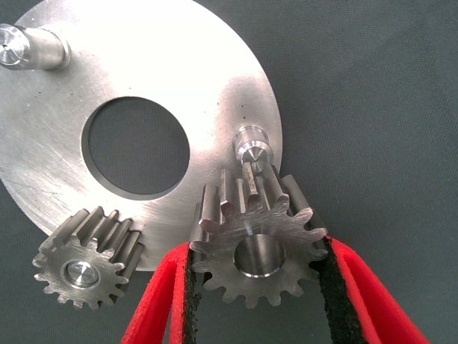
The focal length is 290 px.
How much distance separates the camera from the bare pin at column 251, row 144? (Unit: mm)
Answer: 109
What depth does the camera see the point at column 450, row 182 at? (Unit: mm)
Answer: 152
Tell me whether the point at column 263, row 17 is closer to the camera than the point at column 148, row 164. Answer yes or no.
Answer: Yes.
How much distance lies between the bare pin at column 251, row 144 and the point at column 290, row 133, point to point? (Unit: mm)
Answer: 38
If you stretched a string from the point at column 354, row 112 straight to the point at column 148, row 164, how long would it be? (Unit: mm)
Answer: 103
Find the distance between the point at column 263, row 17 and the point at column 30, row 256. (Unit: mm)
Answer: 175
Is the point at column 290, row 133 further away from the camera than the point at column 30, row 256? Answer yes or no.
Answer: No.
The point at column 367, row 269 — depth? (Unit: mm)
Answer: 74
